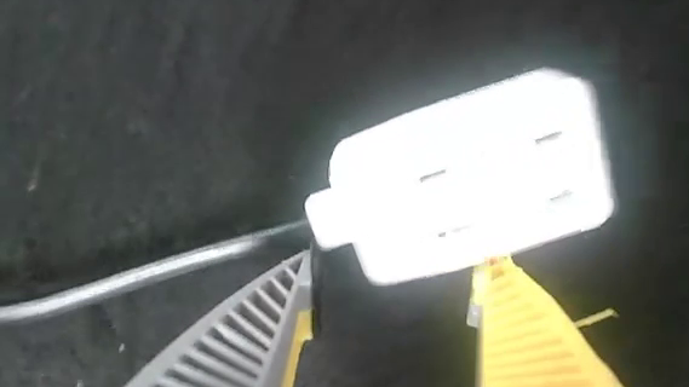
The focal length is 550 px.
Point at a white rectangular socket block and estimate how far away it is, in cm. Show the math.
Location: (472, 180)
Opposite edges: (313, 230), (601, 137)
Apparent size = sqrt((601 - 313)^2 + (230 - 137)^2) = 303 px
Actual size ≈ 5.8 cm
Distance = focal length * actual size / apparent size = 550 * 5.8 / 303 = 10.5 cm
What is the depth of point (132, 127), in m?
0.12
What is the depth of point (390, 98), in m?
0.12
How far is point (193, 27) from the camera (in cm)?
11.5
